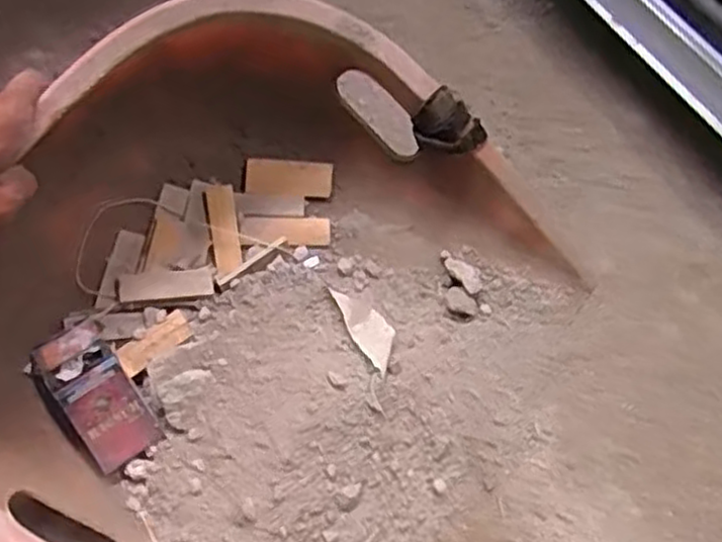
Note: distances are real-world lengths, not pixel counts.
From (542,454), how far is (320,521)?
170mm

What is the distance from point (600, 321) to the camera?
59.6 cm

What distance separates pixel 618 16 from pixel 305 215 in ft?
1.067

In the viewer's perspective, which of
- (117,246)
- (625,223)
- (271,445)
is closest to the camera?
(271,445)

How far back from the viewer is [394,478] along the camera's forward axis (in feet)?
1.694

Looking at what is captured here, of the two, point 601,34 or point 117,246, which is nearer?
point 117,246

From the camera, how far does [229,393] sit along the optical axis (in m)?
0.523

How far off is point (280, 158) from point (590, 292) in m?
0.267

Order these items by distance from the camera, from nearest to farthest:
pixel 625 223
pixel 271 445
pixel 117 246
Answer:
pixel 271 445, pixel 117 246, pixel 625 223

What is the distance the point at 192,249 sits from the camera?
576mm

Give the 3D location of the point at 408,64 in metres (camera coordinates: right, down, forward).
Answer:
(0.033, -0.148, 0.550)

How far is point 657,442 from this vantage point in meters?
0.560

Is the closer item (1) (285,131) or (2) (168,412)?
(2) (168,412)

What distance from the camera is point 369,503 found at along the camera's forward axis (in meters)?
0.507

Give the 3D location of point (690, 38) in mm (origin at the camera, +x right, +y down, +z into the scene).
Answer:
(269, -191, 654)

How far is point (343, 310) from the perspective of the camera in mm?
547

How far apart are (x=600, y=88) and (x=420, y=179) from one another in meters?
0.200

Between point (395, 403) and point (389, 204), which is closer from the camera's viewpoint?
point (395, 403)

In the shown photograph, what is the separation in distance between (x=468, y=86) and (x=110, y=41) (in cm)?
34.8

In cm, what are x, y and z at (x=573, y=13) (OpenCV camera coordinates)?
(19.1, -23.2, 70.8)

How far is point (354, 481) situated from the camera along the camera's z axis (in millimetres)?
503

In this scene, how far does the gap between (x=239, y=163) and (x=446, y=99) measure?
17.2cm

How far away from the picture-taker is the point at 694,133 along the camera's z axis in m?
0.671
